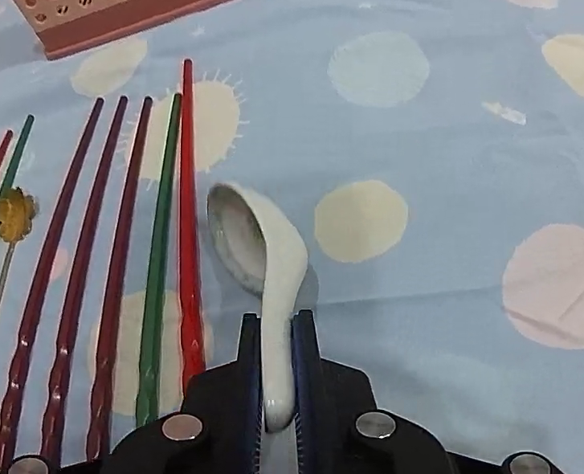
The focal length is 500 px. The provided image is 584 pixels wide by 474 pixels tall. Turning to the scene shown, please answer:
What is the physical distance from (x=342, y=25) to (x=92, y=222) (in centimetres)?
16.0

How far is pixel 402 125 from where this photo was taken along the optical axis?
7.89 inches

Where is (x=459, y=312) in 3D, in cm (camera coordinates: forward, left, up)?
(15.7, -5.5, -2.5)

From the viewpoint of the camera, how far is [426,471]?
0.206 ft

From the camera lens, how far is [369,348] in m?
0.159

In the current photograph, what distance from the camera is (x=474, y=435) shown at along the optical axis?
0.136 meters

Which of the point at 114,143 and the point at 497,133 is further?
the point at 114,143

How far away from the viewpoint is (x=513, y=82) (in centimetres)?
19.9

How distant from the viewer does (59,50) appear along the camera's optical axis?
11.98 inches

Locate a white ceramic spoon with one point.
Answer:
[256,243]

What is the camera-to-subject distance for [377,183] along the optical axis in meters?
0.190

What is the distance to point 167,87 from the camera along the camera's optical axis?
0.251m

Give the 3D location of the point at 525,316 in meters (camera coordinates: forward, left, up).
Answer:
(0.150, -0.077, -0.027)

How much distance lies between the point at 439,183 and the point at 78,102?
0.209 meters

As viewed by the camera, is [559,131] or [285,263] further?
[559,131]

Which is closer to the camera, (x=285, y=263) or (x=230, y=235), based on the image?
(x=285, y=263)

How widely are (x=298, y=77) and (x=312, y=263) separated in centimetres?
9.9

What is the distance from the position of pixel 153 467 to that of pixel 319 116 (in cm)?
17.6
